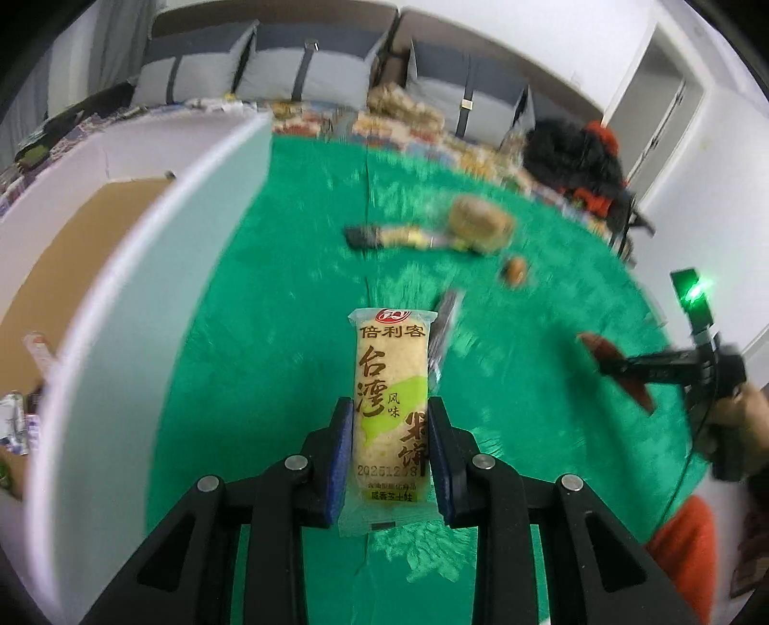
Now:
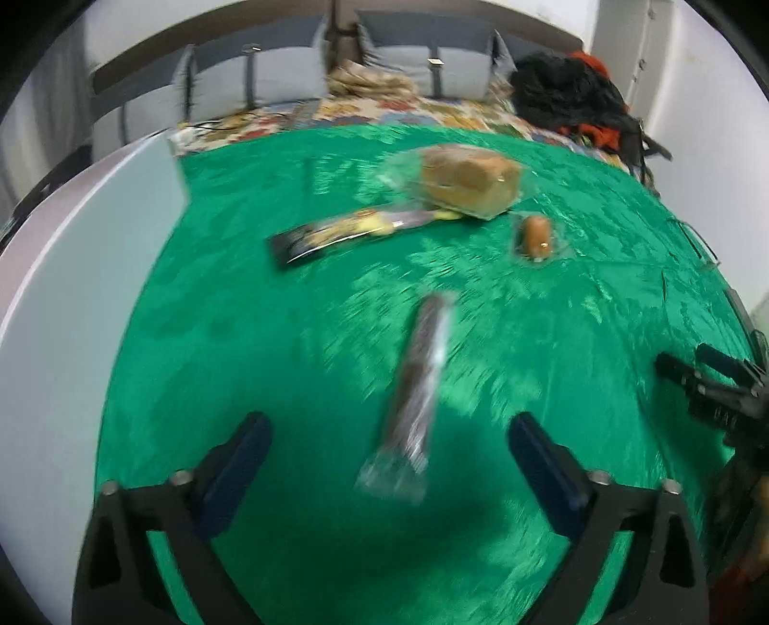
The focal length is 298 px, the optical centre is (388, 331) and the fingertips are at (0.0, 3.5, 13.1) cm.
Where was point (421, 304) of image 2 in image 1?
[444, 292]
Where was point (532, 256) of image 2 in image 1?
[509, 283]
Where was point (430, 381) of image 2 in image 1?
[447, 334]
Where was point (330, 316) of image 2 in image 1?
[387, 285]
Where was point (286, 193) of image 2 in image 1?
[349, 195]
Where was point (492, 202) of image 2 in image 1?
[492, 244]
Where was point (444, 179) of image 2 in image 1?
[465, 223]
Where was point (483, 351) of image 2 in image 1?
[473, 327]
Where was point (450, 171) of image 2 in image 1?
[472, 218]
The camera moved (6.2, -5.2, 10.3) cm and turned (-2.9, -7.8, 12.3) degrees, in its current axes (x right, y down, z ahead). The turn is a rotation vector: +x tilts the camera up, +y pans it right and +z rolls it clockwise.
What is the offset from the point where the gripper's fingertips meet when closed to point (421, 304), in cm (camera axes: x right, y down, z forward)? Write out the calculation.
Same point in image 1: (444, 292)
Lens distortion: small
Without the rotation = (444, 292) rotated by (2.9, 7.8, -12.3) degrees = (476, 259)
Shift in x = 476 - 421 = 55 px
Pixels from centre = 476 - 388 = 88 px
Depth = (focal length * move right - pixels from centre * move ahead) / shift = (298 * 6.2 - 88 * 10.3) / 55 = (1847.6 - 906.4) / 55 = 941.2 / 55 = 17.1 cm
Right of the camera = (x - centre x) * depth / focal length = (421 - 388) * 17.1 / 298 = 1.9 cm
Down from the camera = (y - centre y) * depth / focal length = (304 - 331) * 17.1 / 298 = -1.5 cm
From the fingertips = (right, down, depth) - fingertips = (1.9, -1.5, 17.1) - (0.0, 3.5, 13.1) = (1.9, -5.0, 4.0) cm
Between the fingers? no
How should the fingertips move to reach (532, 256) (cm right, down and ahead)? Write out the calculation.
Same point in image 1: (509, 283)
Lens distortion: large, but it has little effect on this depth
Without the rotation = (509, 283) rotated by (2.9, 7.8, -12.3) degrees = (545, 232)
Shift in y = 232 - 256 = -24 px
Pixels from centre = 232 - 331 = -99 px
Depth = (focal length * move down - pixels from centre * move ahead) / shift = (298 * (-5.2) - (-99) * 10.3) / (-24) = (-1549.6 - (-1019.7)) / (-24) = -529.9 / (-24) = 22.1 cm
Right of the camera ~ 11.9 cm
Down from the camera ~ -6.2 cm
From the fingertips = (right, down, depth) - fingertips = (11.9, -6.2, 22.1) - (0.0, 3.5, 13.1) = (11.9, -9.7, 9.0) cm
Between the fingers? no
